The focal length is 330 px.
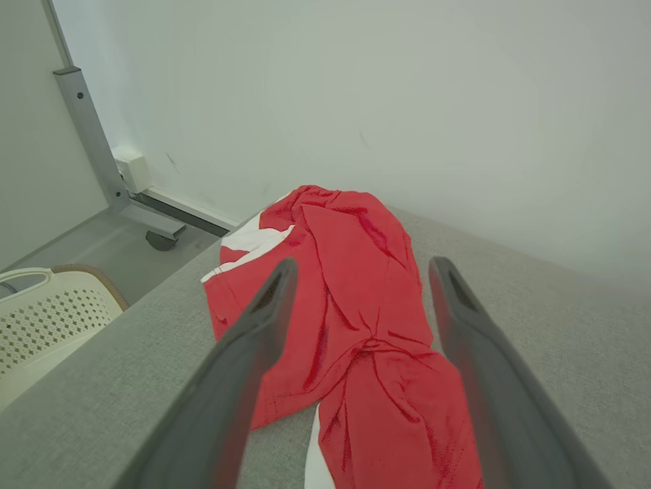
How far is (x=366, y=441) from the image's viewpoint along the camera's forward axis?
177 millimetres

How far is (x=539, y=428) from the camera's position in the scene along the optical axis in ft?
0.168

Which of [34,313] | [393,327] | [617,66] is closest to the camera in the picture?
[393,327]

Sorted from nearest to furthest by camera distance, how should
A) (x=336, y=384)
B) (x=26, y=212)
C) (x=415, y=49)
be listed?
(x=336, y=384), (x=415, y=49), (x=26, y=212)

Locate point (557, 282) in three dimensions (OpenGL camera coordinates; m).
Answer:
(0.252, -0.041, -0.328)

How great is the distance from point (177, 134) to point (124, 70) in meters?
0.161

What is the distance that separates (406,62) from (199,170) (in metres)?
0.486

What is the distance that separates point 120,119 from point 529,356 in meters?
0.906

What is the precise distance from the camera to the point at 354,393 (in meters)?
0.200

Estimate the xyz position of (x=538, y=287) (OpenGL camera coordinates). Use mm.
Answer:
(220, -44, -316)

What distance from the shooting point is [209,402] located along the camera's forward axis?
0.063 metres

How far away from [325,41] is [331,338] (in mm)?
428

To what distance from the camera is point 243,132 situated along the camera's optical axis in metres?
0.625

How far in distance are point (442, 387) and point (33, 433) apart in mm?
262

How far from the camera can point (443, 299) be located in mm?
86

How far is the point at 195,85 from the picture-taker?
630mm

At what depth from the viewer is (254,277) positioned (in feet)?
0.980

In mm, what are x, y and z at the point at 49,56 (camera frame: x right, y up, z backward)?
(-496, 339, -627)

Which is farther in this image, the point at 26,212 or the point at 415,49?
the point at 26,212

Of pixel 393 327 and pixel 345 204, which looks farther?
pixel 345 204

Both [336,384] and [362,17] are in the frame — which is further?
[362,17]

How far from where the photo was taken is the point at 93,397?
0.226 m

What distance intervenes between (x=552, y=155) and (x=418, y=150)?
17.5 centimetres
